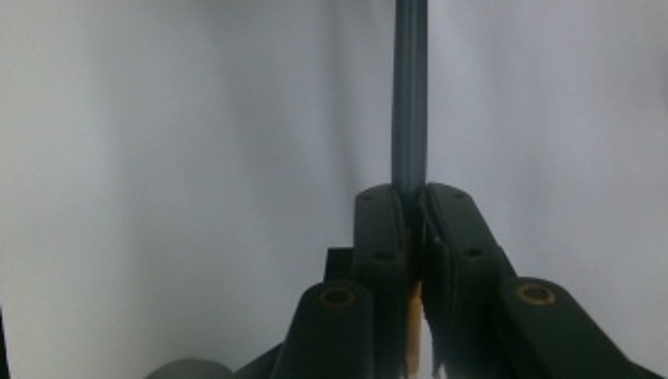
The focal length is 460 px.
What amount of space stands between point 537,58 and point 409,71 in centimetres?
10.5

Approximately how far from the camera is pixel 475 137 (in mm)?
172

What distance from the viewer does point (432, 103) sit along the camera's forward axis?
0.17 meters

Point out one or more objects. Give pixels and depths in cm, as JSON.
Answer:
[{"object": "pencil", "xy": [409, 69], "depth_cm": 9.2}]

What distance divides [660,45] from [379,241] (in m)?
0.16

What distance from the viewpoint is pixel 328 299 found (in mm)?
70

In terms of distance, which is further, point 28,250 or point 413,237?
point 28,250

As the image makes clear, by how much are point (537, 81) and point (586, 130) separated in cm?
2.6

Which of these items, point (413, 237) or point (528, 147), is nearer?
point (413, 237)

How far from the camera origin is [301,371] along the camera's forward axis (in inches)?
2.15

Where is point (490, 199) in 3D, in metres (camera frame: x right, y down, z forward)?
(0.059, 0.004, 0.170)

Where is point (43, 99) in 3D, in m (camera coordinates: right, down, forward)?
(-0.111, -0.035, 0.186)

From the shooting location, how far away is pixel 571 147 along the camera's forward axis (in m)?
0.17

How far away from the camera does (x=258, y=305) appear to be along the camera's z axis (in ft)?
0.57

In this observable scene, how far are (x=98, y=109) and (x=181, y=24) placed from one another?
46mm

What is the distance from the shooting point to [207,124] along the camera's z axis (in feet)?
0.59

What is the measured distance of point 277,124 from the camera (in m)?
0.18

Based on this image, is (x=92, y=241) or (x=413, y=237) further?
(x=92, y=241)
